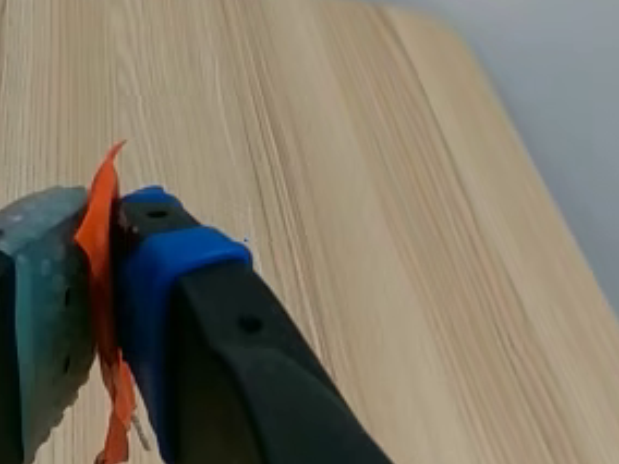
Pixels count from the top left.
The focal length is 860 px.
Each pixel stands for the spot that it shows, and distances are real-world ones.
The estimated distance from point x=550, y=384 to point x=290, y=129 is 226 millimetres.
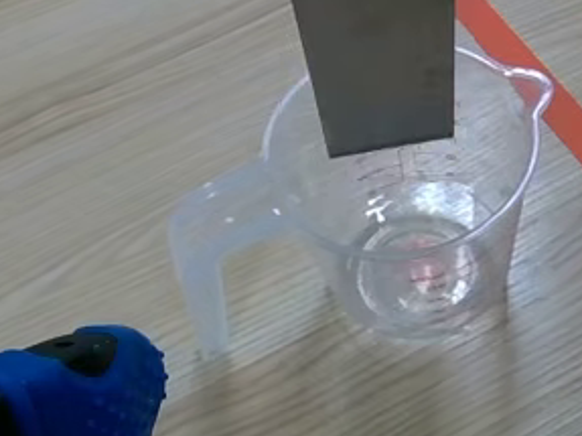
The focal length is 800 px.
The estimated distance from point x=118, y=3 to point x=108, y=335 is 389 millimetres.
